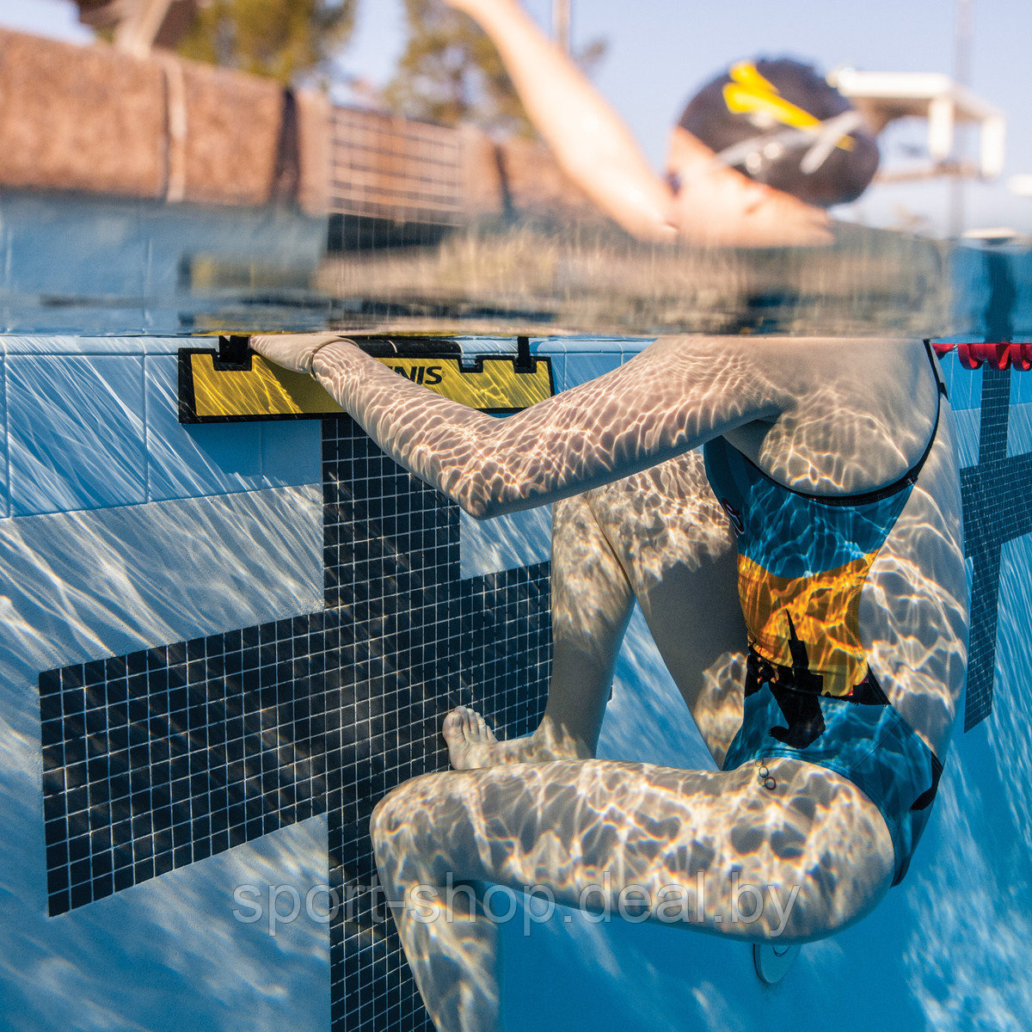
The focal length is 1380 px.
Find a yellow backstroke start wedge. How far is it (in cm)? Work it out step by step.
Location: (306, 399)
Endpoints: (180, 387), (551, 375)
Apparent span = sqrt((551 - 180)^2 + (387 - 375)^2) = 371 px
Physical span ≈ 63.1 cm
Distance = focal length * physical span / apparent span = 1380 * 63.1 / 371 = 234.7 cm
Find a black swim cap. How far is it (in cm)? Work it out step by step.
Location: (784, 130)
Endpoints: (700, 91), (873, 174)
Apparent span = sqrt((873 - 700)^2 + (174 - 91)^2) = 192 px
Physical span ≈ 17.7 cm
Distance = focal length * physical span / apparent span = 1380 * 17.7 / 192 = 127.2 cm
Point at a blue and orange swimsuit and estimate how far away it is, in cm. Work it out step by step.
Location: (820, 638)
Endpoints: (728, 444), (893, 881)
Apparent span = sqrt((893 - 728)^2 + (881 - 444)^2) = 467 px
Physical span ≈ 68.8 cm
Distance = focal length * physical span / apparent span = 1380 * 68.8 / 467 = 203.3 cm
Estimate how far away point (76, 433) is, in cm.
209.1
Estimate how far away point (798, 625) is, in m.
2.066
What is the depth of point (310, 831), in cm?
245.4
